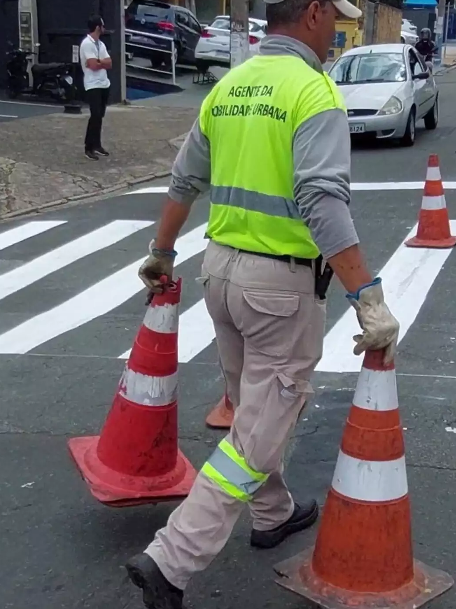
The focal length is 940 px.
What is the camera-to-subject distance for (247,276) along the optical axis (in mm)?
3127

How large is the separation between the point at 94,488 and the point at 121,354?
2544 millimetres

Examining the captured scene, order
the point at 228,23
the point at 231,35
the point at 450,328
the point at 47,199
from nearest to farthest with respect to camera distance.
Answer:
the point at 450,328 < the point at 47,199 < the point at 231,35 < the point at 228,23

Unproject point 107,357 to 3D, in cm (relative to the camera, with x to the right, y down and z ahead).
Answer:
(-79, 35, 620)

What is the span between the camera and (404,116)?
14.8m

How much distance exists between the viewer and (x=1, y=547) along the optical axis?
3800 mm

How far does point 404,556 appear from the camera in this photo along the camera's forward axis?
10.3 feet

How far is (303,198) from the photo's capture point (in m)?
2.93

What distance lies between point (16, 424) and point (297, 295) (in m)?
2.48

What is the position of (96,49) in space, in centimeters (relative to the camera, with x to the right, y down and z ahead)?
(-182, -352, 1291)

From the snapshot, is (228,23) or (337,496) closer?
(337,496)

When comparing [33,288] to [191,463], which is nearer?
[191,463]

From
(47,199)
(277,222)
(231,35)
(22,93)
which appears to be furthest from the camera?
(22,93)

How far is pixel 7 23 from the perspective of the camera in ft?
69.4

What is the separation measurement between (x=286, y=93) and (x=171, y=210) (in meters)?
0.80

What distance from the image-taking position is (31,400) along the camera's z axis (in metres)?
5.44

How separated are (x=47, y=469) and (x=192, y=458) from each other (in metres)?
0.69

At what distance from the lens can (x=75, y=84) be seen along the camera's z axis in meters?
18.9

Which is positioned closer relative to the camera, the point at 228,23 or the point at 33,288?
the point at 33,288

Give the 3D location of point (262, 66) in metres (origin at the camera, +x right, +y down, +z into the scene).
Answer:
(0.11, -0.79, 3.13)

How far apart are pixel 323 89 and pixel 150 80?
21809mm

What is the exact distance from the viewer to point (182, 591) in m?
3.13

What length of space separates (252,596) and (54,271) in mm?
5752
